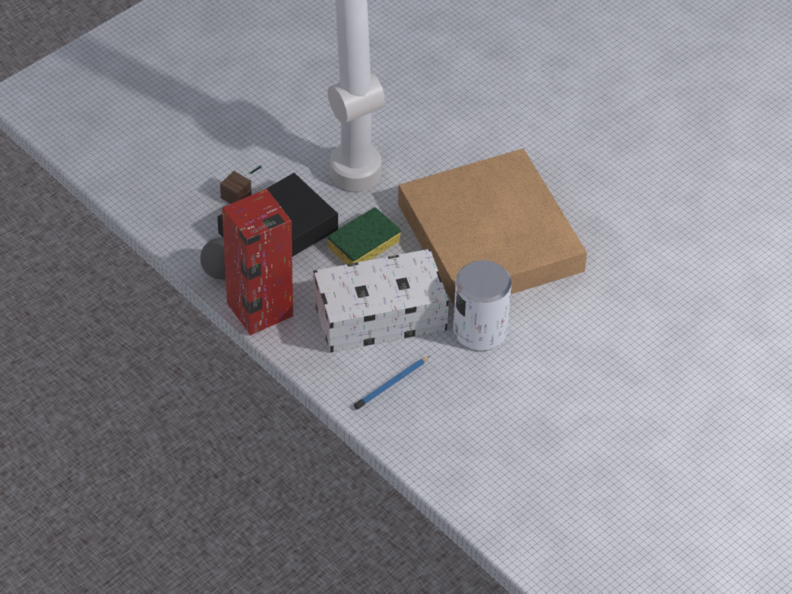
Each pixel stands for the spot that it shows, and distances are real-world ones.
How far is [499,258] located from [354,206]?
243mm

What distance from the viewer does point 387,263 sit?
10.870 ft

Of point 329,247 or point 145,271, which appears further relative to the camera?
point 145,271

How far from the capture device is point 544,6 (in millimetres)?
3740

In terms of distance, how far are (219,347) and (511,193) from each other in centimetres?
101.8

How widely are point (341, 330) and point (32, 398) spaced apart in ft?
3.657

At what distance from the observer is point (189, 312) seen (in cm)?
435.2

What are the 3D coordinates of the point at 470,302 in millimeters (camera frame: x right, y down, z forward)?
(99, 7, 3227)

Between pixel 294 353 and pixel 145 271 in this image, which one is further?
pixel 145 271

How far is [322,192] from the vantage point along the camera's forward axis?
11.426ft

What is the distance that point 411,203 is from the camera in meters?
3.416

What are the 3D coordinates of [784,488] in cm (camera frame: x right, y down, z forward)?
(50.4, 24.9, 316.5)

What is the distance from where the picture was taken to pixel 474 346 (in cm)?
329.2

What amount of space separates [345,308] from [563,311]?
311mm

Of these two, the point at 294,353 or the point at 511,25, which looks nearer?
the point at 294,353

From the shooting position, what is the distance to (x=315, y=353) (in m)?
3.294

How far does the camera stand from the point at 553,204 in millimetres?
3420
